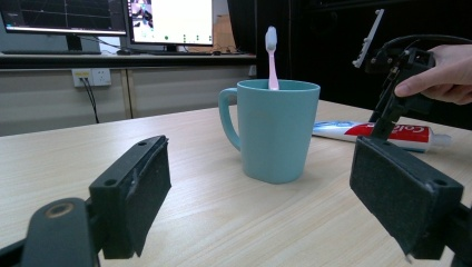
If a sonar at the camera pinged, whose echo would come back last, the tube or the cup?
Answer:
the tube
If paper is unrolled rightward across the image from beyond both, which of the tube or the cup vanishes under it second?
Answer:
the tube
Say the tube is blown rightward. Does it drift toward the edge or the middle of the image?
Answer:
the edge
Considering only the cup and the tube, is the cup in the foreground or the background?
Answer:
the foreground
